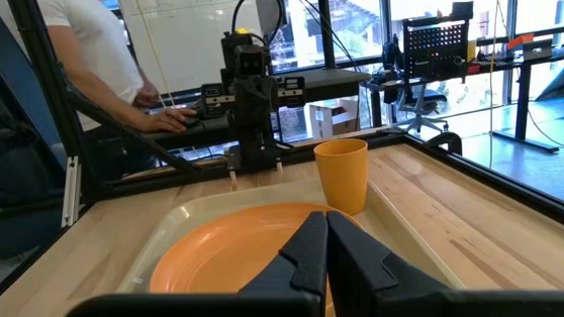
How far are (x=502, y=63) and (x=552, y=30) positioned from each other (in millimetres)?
2209

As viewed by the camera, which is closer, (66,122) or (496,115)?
(66,122)

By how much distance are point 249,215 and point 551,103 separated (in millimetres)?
4852

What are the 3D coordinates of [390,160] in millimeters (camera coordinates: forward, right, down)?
(710, 239, 4)

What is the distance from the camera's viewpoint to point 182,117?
1.09m

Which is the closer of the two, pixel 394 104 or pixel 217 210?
pixel 217 210

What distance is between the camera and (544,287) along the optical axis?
1.001 feet

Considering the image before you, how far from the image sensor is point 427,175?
603mm

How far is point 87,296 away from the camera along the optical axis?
414 mm

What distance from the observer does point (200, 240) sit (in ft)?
1.46

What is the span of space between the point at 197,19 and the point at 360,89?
2.39 m

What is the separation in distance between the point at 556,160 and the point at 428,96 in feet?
4.61

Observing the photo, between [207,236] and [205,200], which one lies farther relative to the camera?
[205,200]

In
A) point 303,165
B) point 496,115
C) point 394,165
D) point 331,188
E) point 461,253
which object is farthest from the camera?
point 496,115

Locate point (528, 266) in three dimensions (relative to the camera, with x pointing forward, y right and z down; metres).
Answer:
(0.335, 0.265, 0.116)

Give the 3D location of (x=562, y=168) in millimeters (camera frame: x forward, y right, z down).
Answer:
(2372, 2127, 72)

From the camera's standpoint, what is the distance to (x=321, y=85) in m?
1.08

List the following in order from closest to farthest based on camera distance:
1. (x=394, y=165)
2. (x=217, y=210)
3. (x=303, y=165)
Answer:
(x=217, y=210) → (x=394, y=165) → (x=303, y=165)

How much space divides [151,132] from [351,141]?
0.77 metres

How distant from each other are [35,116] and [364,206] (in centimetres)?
209.2

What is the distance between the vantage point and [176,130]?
42.49 inches

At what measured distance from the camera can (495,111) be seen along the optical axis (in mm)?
3587

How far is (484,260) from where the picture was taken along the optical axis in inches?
14.00
